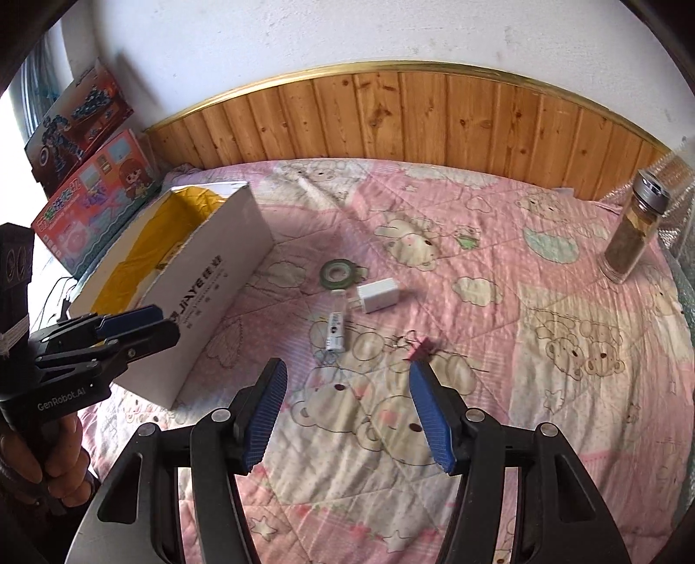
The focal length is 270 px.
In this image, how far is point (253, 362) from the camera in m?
0.294

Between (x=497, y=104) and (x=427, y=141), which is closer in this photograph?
(x=497, y=104)

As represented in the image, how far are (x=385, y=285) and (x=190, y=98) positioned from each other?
2.511 feet

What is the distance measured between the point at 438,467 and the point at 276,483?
0.156 m

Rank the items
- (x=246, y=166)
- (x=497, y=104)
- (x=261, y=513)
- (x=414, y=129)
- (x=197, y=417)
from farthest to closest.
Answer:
(x=246, y=166), (x=414, y=129), (x=497, y=104), (x=197, y=417), (x=261, y=513)

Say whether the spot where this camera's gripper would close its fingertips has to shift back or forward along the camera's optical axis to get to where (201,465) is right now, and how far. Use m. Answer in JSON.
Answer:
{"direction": "back", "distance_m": 0.077}

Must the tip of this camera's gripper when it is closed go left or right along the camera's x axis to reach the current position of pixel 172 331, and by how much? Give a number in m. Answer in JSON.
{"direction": "left", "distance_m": 0.116}

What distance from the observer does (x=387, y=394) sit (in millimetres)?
251

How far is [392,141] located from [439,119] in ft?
0.386

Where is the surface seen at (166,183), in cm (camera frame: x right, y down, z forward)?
(-61.1, -37.4, 69.3)

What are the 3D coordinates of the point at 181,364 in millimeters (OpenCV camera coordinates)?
(-206, 87, 278)

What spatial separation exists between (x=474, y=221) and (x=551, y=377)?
0.854 feet

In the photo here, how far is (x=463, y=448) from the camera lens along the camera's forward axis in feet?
0.211

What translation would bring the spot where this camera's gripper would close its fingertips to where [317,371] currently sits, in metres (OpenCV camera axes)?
(-0.033, 0.047, 0.148)

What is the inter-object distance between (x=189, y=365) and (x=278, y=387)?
261 millimetres

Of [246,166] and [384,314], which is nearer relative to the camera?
[384,314]

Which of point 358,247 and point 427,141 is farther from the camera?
point 427,141

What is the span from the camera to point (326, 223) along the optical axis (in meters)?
0.425

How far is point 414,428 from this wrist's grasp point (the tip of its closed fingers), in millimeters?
146

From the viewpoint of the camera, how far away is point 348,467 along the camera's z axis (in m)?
0.212

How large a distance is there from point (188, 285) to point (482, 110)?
1.844ft

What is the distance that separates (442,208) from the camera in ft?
1.344

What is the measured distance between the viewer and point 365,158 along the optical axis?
554mm

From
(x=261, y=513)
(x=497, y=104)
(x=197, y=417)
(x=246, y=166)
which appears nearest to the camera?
(x=261, y=513)

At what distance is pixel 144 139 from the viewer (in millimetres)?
622

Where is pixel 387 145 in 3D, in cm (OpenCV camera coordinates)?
(8.7, -32.2, 51.1)

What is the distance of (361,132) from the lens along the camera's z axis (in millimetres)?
506
